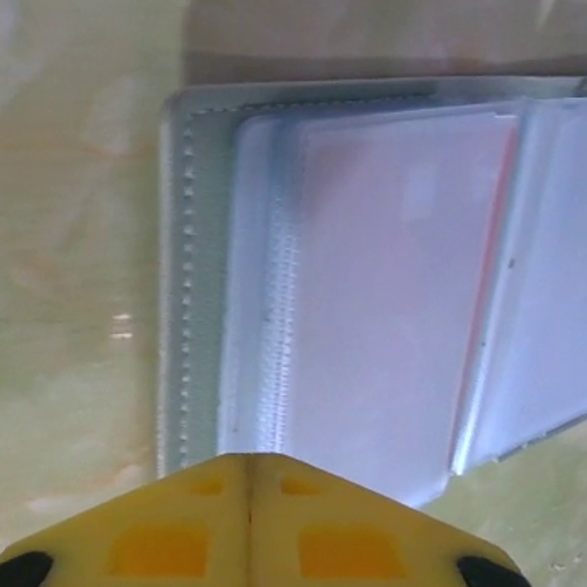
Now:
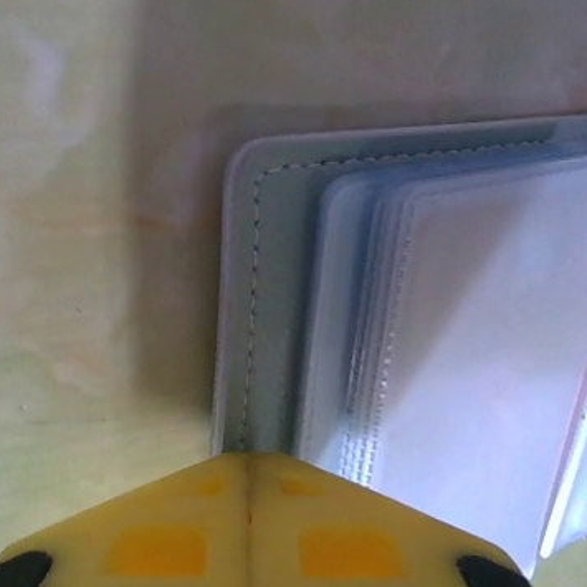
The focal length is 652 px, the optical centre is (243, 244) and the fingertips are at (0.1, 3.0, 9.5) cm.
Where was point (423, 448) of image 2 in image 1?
[334, 355]
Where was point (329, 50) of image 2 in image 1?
[239, 13]
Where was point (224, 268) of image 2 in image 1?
[156, 191]
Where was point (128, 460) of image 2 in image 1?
[78, 357]
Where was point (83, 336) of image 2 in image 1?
[38, 245]
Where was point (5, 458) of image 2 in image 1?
out of view
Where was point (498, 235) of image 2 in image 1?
[386, 169]
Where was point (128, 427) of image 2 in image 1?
[77, 328]
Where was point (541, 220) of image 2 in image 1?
[421, 159]
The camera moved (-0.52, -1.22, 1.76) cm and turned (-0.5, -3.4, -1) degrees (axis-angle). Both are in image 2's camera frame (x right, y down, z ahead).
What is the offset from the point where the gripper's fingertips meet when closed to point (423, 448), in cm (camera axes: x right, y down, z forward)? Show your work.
In image 1: (334, 355)
Lens distortion: small
Corrected for the turn = (334, 355) rotated by (0.5, 3.4, 1) degrees = (372, 352)
Disparity in y = 352 - 448 = -96 px
Pixels from centre = 352 - 244 = 108 px
Depth = (focal length * move down - pixels from centre * move ahead) / disparity = (652 * (-1.22) - 108 * 1.76) / (-96) = (-795.44 - 190.08) / (-96) = -985.52 / (-96) = 10.3 cm
Right of the camera = (x - centre x) * depth / focal length = (423 - 243) * 10.3 / 652 = 2.8 cm
Down from the camera = (y - centre y) * depth / focal length = (448 - 244) * 10.3 / 652 = 3.2 cm
From the fingertips = (right, down, depth) - fingertips = (2.8, 3.2, 10.3) - (0.1, 3.0, 9.5) = (2.7, 0.2, 0.8) cm
Between the fingers? maybe
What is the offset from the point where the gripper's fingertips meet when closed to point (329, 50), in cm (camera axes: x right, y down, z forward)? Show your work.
In image 1: (239, 13)
Lens distortion: small
Corrected for the turn = (239, 13) rotated by (0.5, 3.4, 1) degrees = (282, 7)
Disparity in x = 282 - 329 = -47 px
Pixels from centre = 282 - 243 = 39 px
Depth = (focal length * move right - pixels from centre * move ahead) / disparity = (652 * (-0.52) - 39 * 1.76) / (-47) = (-339.04 - 68.64) / (-47) = -407.68 / (-47) = 8.7 cm
Right of the camera = (x - centre x) * depth / focal length = (329 - 243) * 8.7 / 652 = 1.1 cm
Down from the camera = (y - centre y) * depth / focal length = (50 - 244) * 8.7 / 652 = -2.6 cm
From the fingertips = (right, down, depth) - fingertips = (1.1, -2.6, 8.7) - (0.1, 3.0, 9.5) = (1.0, -5.6, -0.8) cm
Between the fingers? no
